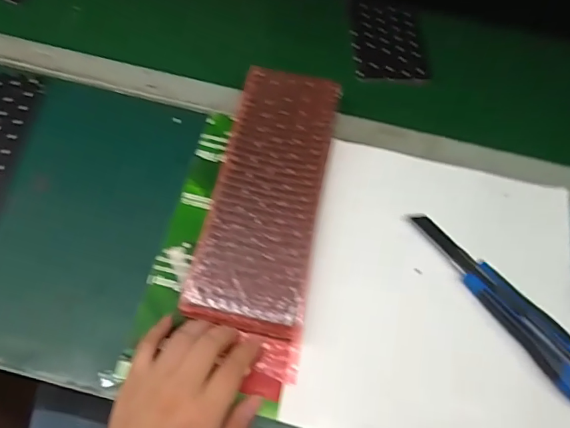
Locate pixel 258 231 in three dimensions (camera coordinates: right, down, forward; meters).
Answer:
(-0.024, 0.015, 0.433)

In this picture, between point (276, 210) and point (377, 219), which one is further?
point (377, 219)

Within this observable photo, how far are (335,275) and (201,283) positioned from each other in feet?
0.51

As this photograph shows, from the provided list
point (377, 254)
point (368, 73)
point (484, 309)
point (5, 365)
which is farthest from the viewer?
point (368, 73)

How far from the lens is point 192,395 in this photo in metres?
0.34

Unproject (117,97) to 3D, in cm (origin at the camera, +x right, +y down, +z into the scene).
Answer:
(-18.1, -12.7, 50.2)

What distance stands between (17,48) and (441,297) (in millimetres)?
543

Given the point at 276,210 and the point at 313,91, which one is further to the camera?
the point at 313,91

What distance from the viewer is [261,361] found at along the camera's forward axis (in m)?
0.40

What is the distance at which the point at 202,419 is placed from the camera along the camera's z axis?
0.34 metres

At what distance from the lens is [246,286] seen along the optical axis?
40.5 cm

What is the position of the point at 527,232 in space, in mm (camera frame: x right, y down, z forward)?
(250, 19, 502)

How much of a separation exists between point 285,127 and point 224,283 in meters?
0.18

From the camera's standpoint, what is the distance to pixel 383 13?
639 mm

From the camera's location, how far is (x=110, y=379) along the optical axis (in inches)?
15.23

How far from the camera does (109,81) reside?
522 millimetres

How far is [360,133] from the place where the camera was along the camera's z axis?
547 mm

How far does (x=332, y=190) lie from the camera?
0.52 m

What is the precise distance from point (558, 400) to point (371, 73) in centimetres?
39.4

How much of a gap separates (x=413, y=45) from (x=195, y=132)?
309 millimetres

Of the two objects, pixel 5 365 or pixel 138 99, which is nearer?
pixel 5 365

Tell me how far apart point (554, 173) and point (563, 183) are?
0.51 inches

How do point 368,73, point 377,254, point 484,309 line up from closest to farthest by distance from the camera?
point 484,309, point 377,254, point 368,73
